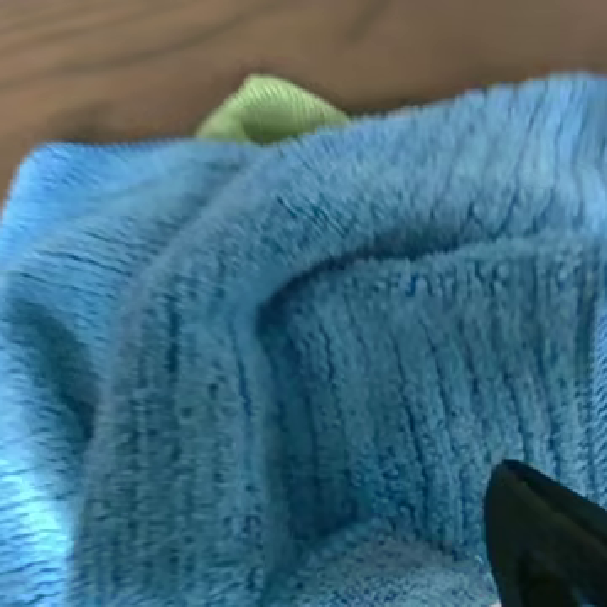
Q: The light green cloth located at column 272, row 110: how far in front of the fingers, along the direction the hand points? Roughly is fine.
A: 12cm
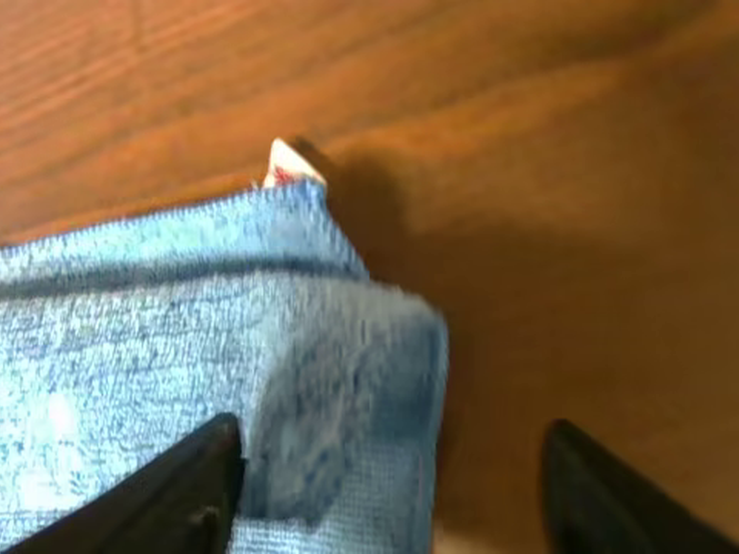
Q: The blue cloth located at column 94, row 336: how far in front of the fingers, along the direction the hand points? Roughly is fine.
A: 4cm
